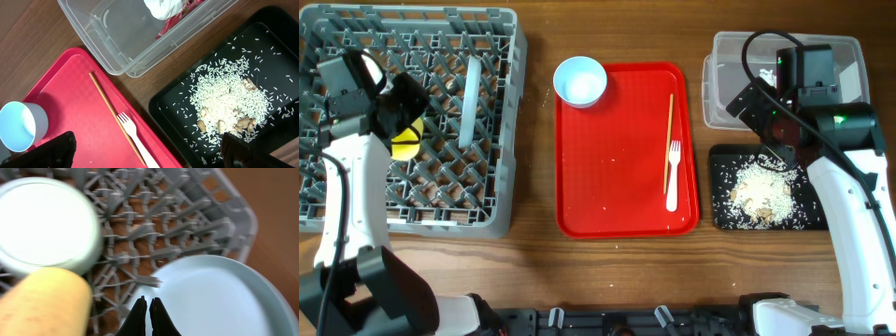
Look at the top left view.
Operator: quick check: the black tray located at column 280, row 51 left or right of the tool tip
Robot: right
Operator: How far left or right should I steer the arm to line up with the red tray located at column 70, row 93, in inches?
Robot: left by 7.7
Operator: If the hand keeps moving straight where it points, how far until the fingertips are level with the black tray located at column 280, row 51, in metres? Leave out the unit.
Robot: 0.195
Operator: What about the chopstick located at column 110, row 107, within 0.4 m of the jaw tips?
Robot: yep
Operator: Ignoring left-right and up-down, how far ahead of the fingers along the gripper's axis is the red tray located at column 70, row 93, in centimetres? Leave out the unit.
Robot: 25.8
